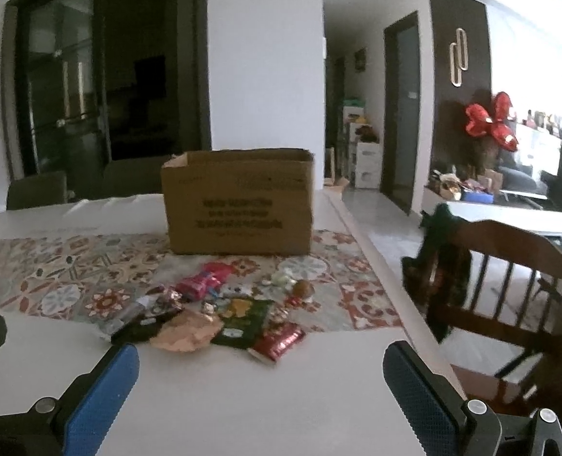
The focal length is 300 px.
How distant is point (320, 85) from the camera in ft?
4.70

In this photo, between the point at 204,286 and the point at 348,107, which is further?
the point at 348,107

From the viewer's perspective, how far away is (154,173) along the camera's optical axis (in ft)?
2.89

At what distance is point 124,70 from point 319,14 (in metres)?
1.17

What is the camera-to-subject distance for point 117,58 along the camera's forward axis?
142.0cm

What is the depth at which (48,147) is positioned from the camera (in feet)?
5.06

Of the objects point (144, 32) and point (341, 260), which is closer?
point (341, 260)

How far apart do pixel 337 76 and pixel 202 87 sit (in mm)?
3528

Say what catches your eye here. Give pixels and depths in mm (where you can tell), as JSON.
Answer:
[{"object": "wooden chair", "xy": [520, 244]}, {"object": "red packet", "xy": [277, 344], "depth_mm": 273}, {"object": "box", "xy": [240, 201], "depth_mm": 438}]

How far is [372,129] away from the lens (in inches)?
145.34

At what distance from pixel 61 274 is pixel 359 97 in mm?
4435

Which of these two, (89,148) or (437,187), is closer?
(89,148)

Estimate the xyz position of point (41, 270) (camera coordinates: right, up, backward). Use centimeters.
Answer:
(-44.3, -6.8, -42.0)

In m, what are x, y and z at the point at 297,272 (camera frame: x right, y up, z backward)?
(0.025, -0.064, -0.430)

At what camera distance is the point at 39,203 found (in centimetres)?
84.1

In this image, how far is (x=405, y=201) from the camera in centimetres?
300.1

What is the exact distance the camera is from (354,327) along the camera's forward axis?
12.54 inches

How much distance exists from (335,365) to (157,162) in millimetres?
841
